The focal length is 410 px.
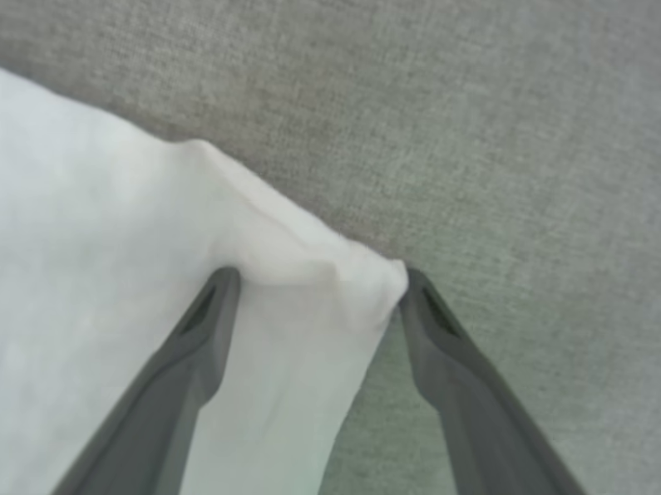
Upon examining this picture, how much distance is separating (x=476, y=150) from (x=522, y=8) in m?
0.033

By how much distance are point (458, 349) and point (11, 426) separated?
0.101 metres

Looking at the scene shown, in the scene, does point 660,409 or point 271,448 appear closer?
point 271,448

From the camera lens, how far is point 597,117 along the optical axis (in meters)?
0.104

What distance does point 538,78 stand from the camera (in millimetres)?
98

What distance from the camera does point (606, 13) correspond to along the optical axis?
99mm

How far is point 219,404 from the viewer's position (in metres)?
0.099

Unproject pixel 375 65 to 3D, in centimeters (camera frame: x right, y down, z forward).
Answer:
(0.9, -3.9, 8.8)

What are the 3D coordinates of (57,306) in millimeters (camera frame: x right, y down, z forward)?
(-59, 13, 84)

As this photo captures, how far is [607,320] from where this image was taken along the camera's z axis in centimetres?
12.2

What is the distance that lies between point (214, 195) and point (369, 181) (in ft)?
0.114

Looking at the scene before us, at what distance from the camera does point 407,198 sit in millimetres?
97

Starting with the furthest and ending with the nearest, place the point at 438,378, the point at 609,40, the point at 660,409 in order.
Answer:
the point at 660,409 > the point at 609,40 > the point at 438,378

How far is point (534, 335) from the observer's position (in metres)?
0.116

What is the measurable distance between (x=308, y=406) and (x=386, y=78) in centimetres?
8.2

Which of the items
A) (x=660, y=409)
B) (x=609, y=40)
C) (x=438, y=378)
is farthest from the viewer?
(x=660, y=409)

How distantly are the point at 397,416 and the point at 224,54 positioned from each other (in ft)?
0.326

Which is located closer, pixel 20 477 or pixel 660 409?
pixel 20 477

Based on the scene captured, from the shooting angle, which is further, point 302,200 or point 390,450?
point 390,450

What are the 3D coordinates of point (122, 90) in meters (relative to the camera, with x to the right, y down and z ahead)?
(-0.041, -0.031, 0.077)

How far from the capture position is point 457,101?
0.310ft

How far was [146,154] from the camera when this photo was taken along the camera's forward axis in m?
0.081
